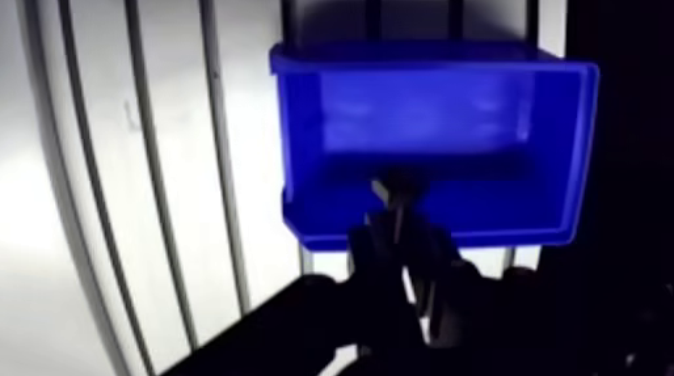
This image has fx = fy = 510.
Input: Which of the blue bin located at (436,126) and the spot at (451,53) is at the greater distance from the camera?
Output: blue bin located at (436,126)
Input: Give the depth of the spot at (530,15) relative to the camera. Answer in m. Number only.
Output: 0.293
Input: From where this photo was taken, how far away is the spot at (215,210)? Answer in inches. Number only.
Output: 13.4
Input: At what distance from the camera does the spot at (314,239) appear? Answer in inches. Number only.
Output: 10.6
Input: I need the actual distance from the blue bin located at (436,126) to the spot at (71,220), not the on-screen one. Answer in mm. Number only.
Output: 273
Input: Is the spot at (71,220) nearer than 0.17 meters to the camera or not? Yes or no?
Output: No.
